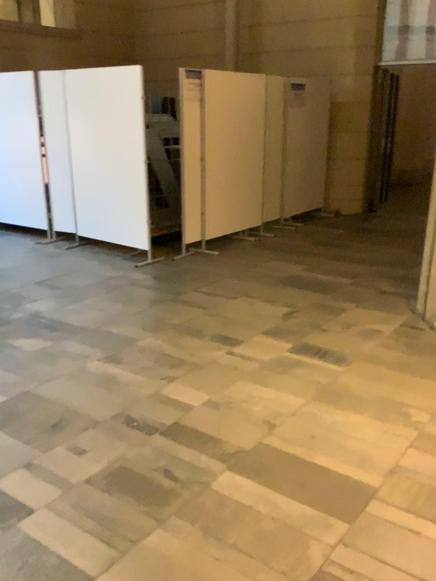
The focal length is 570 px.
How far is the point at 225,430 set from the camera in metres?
2.87

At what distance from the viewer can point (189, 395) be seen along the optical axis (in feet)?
10.6

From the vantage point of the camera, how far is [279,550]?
209 centimetres

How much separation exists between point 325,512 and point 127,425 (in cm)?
111

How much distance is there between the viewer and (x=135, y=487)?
2430 mm

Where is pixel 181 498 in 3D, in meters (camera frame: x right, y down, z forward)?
(-0.15, 0.87, 2.37)

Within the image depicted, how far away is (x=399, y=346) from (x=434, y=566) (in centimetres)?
204

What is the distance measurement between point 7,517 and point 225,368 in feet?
5.38

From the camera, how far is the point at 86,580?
1.95 meters

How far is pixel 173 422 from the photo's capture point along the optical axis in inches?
116

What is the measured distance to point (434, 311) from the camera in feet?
13.9

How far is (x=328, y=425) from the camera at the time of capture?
9.62 feet

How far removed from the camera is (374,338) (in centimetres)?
405

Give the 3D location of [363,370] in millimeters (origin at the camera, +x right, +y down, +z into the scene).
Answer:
(905, 501, 3548)

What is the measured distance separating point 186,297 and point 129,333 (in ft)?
2.90

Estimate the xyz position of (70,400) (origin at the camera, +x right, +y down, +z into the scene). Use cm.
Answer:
(-81, 61, 315)
